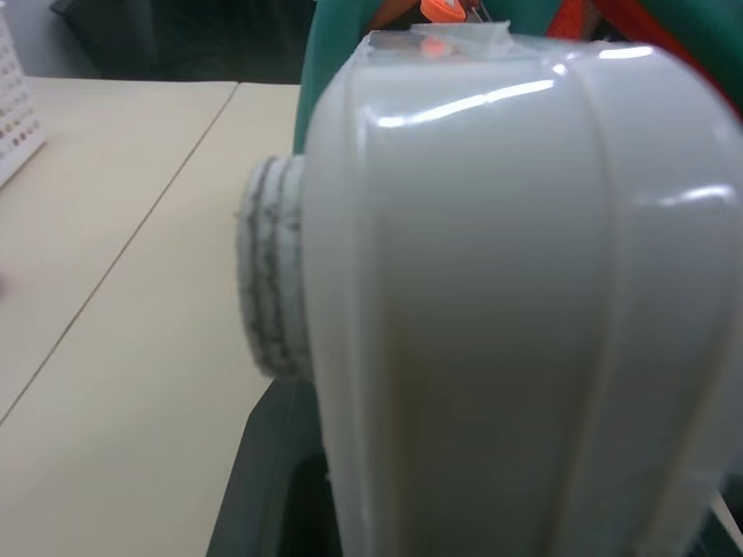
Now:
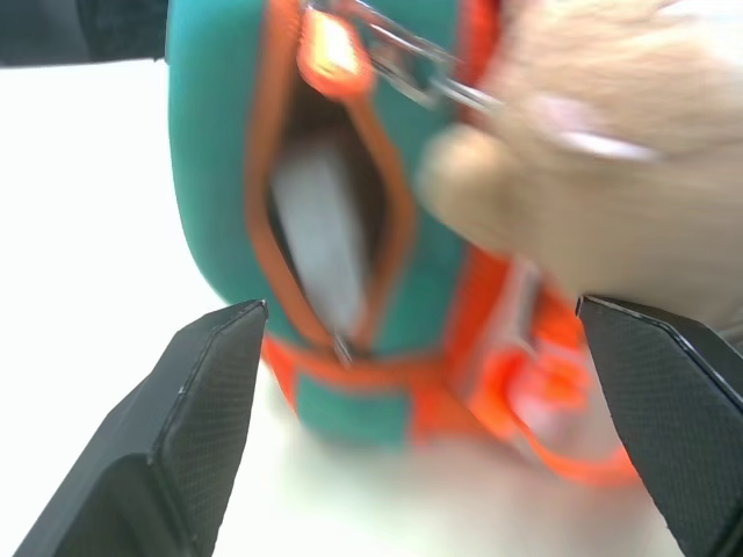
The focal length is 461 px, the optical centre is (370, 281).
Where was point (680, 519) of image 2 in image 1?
on the gripper
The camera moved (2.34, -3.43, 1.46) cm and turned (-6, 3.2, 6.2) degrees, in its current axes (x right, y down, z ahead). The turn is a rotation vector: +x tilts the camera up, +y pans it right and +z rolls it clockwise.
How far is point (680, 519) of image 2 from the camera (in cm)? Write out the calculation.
In image 1: it moves with the camera, so can't triangulate
Depth ~ 6.9 cm
